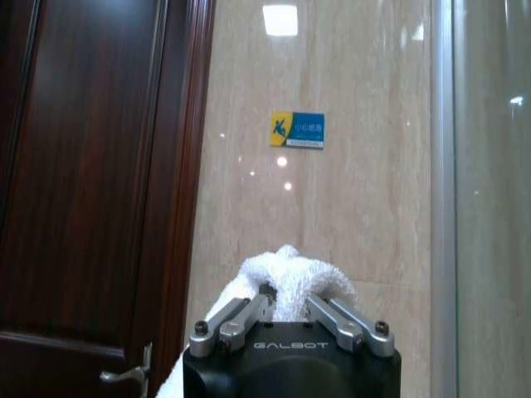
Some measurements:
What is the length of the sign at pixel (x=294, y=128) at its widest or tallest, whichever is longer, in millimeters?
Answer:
~122 mm
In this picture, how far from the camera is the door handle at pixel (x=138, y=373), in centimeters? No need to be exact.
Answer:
~70 cm
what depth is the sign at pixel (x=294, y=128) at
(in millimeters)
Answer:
~623 mm
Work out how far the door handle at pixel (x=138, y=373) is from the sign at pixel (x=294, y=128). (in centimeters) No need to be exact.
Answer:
~61 cm
